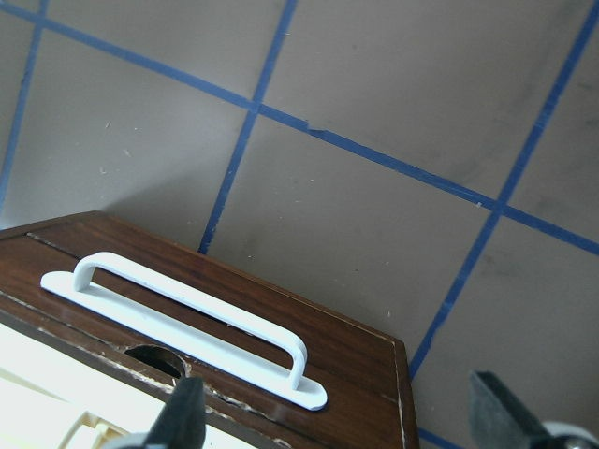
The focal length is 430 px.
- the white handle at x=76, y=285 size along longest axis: 0.165 m
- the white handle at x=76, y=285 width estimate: 0.039 m
